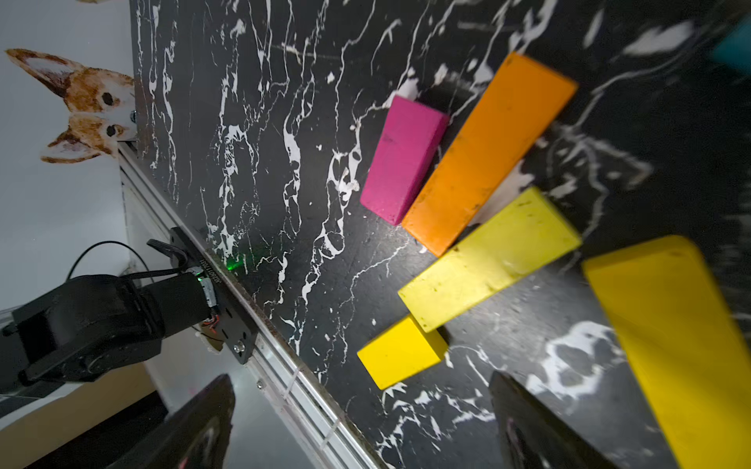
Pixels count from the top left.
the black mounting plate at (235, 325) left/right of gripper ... left
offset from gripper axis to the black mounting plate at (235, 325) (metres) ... left 0.156, down 0.139
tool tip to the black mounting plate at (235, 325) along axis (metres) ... 0.173
